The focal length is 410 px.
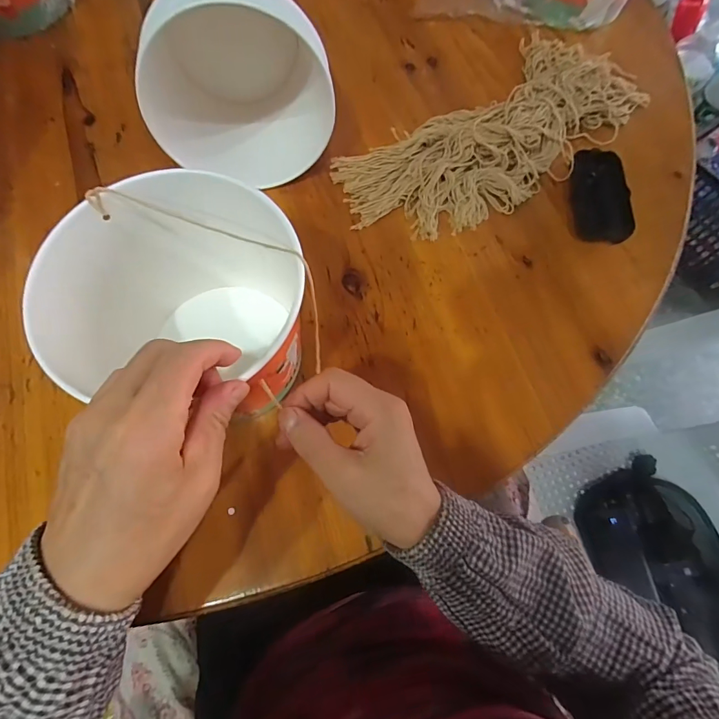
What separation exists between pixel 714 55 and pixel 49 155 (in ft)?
5.973

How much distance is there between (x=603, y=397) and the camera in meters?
1.186

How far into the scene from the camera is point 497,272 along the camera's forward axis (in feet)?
1.360

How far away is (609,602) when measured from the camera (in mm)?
277

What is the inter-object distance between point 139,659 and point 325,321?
46.1 cm

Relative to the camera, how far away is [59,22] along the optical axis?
1.730 ft

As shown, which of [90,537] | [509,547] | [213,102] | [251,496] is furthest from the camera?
[213,102]

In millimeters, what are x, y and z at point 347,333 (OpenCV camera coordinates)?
(-11, -25, 387)

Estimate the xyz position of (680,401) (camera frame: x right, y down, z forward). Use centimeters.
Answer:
(93.6, 12.1, 119.3)

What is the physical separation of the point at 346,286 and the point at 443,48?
368 mm

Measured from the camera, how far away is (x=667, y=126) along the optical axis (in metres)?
0.480

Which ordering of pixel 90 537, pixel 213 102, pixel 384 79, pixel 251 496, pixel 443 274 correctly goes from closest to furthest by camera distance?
pixel 90 537, pixel 251 496, pixel 443 274, pixel 213 102, pixel 384 79

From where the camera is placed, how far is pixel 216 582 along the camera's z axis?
1.024 feet

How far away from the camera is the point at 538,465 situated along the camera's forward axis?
69.1 centimetres

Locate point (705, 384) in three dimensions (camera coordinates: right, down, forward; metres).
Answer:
(1.008, 0.072, 1.192)

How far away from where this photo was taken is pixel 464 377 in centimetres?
37.3

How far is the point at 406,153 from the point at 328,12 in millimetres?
254

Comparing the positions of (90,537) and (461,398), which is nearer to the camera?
(90,537)

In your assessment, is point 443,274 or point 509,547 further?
point 443,274

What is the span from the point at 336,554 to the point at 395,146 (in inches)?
15.82

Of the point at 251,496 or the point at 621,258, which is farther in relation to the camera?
the point at 621,258

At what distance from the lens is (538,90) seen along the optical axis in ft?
1.472

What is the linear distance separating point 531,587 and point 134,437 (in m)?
0.247
